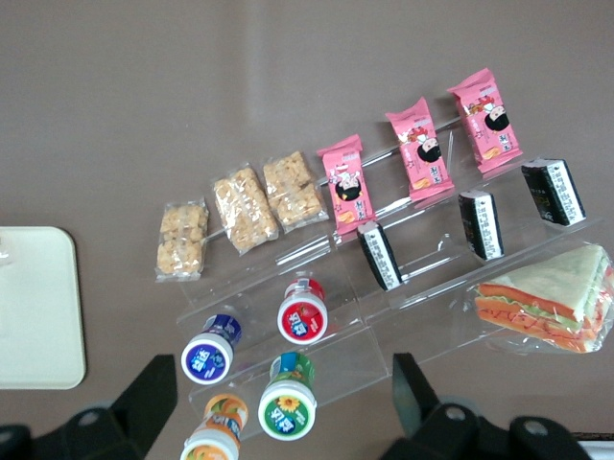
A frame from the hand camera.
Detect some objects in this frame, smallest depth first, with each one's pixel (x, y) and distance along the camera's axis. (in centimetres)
1. wrapped sandwich: [564, 301]; 32.6 cm
2. orange-labeled white bottle: [225, 415]; 40.1 cm
3. red-labeled white bottle: [302, 319]; 40.5 cm
4. black rectangular package: [550, 182]; 41.0 cm
5. black rectangular package: [479, 215]; 41.0 cm
6. blue-labeled white bottle: [207, 358]; 41.2 cm
7. black rectangular package: [377, 250]; 42.0 cm
8. pink snack packet: [414, 129]; 47.9 cm
9. pink snack packet: [493, 139]; 48.1 cm
10. pink snack packet: [342, 161]; 48.4 cm
11. rice cracker packet: [295, 198]; 50.8 cm
12. rice cracker packet: [181, 248]; 52.1 cm
13. rice cracker packet: [247, 218]; 52.2 cm
14. clear plastic display stand: [425, 317]; 57.6 cm
15. white plastic tray: [41, 340]; 59.4 cm

